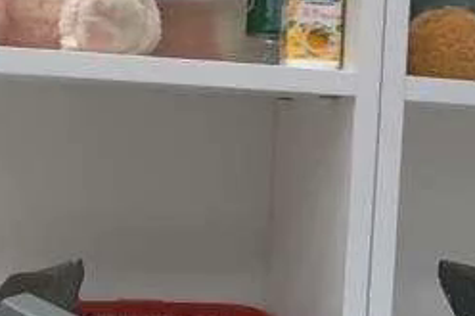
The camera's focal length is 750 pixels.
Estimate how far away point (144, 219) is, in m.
0.757
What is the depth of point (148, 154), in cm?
75.8
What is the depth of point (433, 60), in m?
0.576
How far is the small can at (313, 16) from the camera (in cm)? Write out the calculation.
Actual span ≈ 4.6 cm
Opposite edges: (284, 16), (344, 18)
Span in the image = √((344 − 284)² + (18 − 16)²) = 60 px
Distance from the camera = focal length × actual span / span in the image = 750 × 4.6 / 60 = 57.5 cm
